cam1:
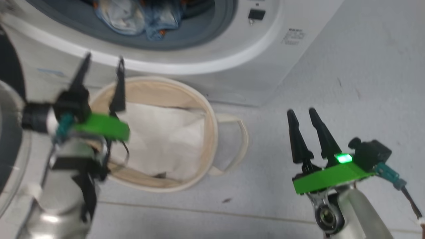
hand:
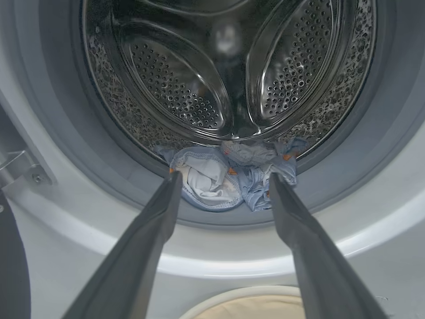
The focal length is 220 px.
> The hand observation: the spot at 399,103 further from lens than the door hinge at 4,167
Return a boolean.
false
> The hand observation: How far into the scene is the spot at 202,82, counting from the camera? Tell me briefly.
The depth of the spot at 202,82 is 20.5 inches.
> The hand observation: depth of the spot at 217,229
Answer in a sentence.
The image puts the spot at 217,229 at a depth of 10.7 inches.
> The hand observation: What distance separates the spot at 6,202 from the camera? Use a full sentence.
The distance between the camera and the spot at 6,202 comes out to 8.0 inches.
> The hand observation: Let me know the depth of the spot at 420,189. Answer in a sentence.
The image puts the spot at 420,189 at a depth of 8.2 inches.
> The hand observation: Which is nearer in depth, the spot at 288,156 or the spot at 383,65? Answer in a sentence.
Of the spot at 288,156 and the spot at 383,65, the shallower in depth is the spot at 383,65.
